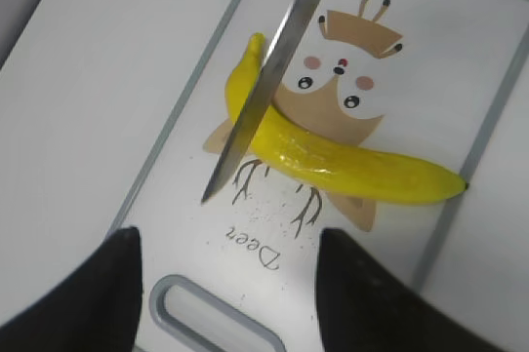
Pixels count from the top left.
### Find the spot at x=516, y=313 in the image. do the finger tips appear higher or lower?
higher

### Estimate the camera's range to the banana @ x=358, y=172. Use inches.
12.5 in

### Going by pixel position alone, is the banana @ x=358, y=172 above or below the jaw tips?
above

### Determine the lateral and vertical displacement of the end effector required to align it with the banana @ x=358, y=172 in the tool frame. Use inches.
3.5 in right, 2.4 in down

